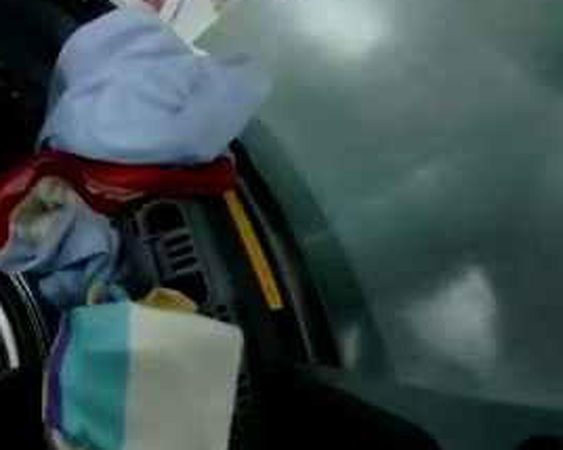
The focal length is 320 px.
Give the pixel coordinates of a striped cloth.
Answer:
[139, 402]

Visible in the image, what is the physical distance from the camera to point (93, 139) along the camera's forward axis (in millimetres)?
151

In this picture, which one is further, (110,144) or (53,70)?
(53,70)

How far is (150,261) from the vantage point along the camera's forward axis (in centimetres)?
17.9

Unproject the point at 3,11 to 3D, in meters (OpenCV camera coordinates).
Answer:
(-0.182, -0.157, 0.136)

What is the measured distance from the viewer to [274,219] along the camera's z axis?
0.266 metres

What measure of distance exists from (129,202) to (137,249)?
0.100ft

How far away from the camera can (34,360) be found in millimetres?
378

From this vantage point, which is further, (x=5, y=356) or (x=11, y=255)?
(x=5, y=356)

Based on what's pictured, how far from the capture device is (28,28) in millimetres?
157

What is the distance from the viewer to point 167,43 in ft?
0.572

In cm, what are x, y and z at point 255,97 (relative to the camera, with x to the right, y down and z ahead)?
(-1.3, -7.8, 19.1)

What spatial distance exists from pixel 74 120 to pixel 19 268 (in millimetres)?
98

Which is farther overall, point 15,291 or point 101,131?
point 15,291

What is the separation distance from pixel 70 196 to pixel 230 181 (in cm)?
10.3

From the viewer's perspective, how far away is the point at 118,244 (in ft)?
0.602

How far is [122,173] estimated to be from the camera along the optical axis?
0.529 feet

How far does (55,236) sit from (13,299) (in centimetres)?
39.6
